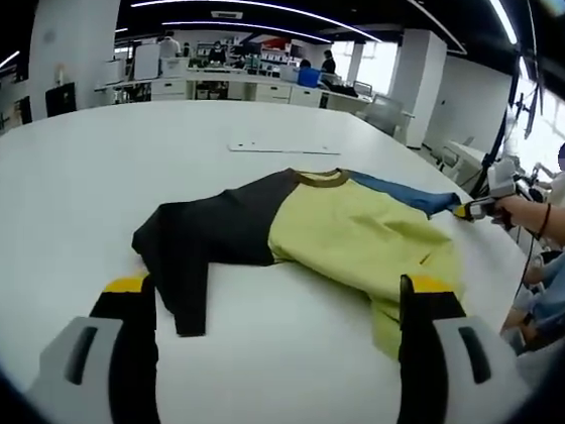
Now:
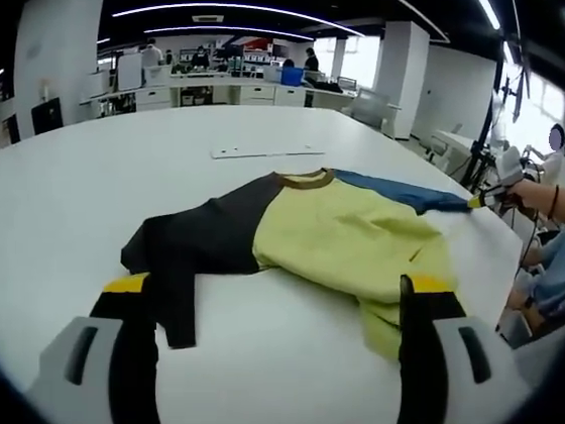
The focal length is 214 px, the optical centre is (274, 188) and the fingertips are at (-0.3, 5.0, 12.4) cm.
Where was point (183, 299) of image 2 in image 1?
[194, 288]
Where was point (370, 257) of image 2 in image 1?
[383, 258]
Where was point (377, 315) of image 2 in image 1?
[387, 315]
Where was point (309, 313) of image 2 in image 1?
[321, 308]
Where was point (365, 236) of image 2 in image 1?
[378, 237]
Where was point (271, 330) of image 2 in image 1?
[283, 323]
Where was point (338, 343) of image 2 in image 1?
[347, 340]
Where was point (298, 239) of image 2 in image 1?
[313, 235]
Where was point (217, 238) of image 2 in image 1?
[233, 228]
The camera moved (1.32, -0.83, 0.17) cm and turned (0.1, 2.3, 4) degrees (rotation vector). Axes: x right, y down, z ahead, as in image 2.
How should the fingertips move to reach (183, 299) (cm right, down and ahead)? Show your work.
In image 1: (194, 288)
Lens distortion: too large to triangulate
Depth by eye ≈ 17.3 cm
Right of the camera ≈ -8.9 cm
Down from the camera ≈ 10.7 cm
From the fingertips = (right, down, depth) - fingertips = (-8.9, 10.7, 17.3) - (-0.3, 5.0, 12.4) = (-8.6, 5.7, 4.9) cm
Between the fingers? no
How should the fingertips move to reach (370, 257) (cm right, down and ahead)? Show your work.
In image 1: (383, 258)
Lens distortion: too large to triangulate
Depth by eye ≈ 25.3 cm
Right of the camera ≈ 12.7 cm
Down from the camera ≈ 9.2 cm
From the fingertips = (right, down, depth) - fingertips = (12.7, 9.2, 25.3) - (-0.3, 5.0, 12.4) = (13.0, 4.2, 12.9) cm
Between the fingers? no
